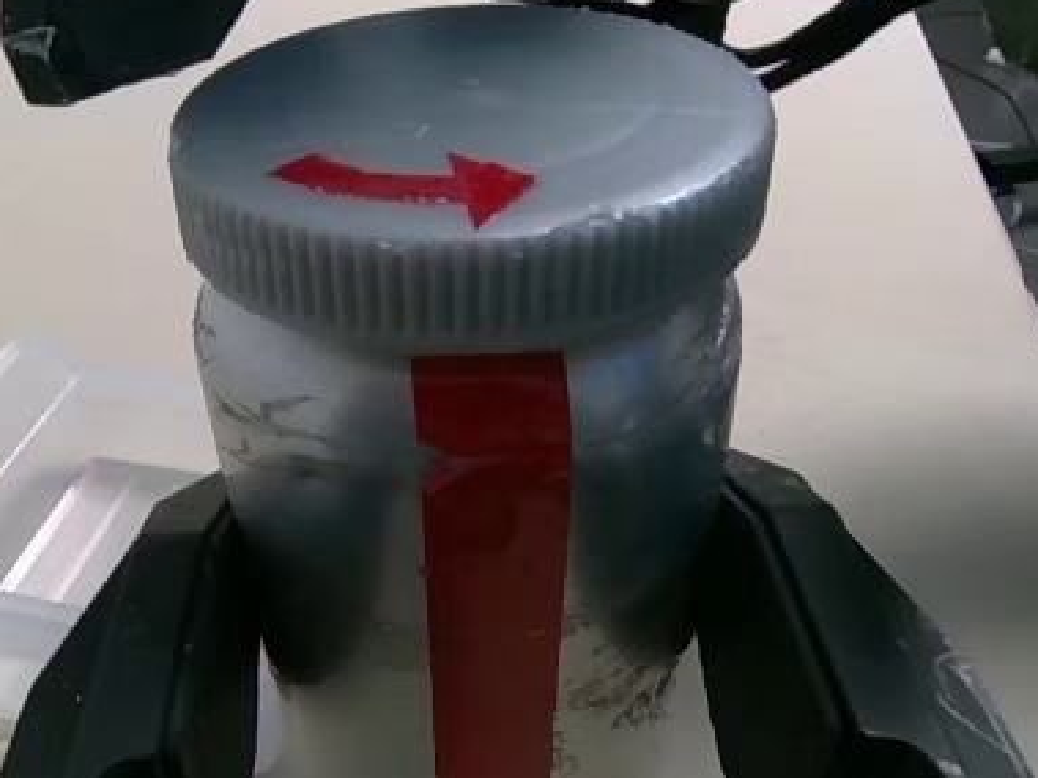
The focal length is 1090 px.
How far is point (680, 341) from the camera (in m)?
0.087
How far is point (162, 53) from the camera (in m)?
0.116
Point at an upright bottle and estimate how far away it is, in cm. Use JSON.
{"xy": [458, 513], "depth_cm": 8.9}
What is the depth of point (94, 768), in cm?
8.0
